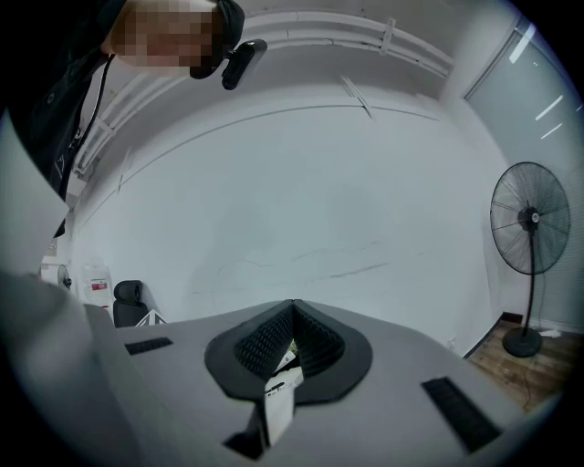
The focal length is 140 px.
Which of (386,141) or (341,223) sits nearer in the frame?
(341,223)

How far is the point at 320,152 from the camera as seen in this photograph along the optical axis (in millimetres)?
706

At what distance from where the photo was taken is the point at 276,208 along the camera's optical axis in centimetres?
66.6

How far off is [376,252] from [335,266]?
0.215m

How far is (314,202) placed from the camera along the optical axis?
658 mm

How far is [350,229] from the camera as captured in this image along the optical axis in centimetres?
62.4

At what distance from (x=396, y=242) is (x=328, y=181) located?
465mm

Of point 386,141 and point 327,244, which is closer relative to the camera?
point 327,244

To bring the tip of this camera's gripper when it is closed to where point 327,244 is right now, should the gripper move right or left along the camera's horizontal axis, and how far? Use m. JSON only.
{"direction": "right", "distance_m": 0.163}

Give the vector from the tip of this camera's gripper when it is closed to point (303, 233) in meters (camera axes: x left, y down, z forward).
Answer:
(-0.054, -0.051, 0.530)

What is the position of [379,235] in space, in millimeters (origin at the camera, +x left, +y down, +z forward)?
(-419, 16, 608)

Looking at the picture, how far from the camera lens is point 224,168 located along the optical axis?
0.734m

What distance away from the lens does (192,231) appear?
2.238ft

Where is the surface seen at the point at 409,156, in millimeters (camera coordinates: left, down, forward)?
(-756, -497, 670)

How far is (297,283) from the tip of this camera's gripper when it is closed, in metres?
0.525

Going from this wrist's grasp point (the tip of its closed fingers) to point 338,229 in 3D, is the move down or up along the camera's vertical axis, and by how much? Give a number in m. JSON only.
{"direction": "up", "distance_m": 0.068}

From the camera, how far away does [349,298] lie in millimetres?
571

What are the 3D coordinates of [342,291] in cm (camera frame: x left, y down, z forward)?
(-22.5, 26.9, 58.0)

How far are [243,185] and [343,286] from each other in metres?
0.720

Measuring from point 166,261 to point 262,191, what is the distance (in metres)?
0.740

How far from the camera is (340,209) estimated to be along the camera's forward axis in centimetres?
64.3

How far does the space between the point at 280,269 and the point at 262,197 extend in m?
0.369

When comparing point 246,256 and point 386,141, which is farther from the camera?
point 386,141

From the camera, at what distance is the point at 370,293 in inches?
22.33

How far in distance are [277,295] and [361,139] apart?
39.69 inches
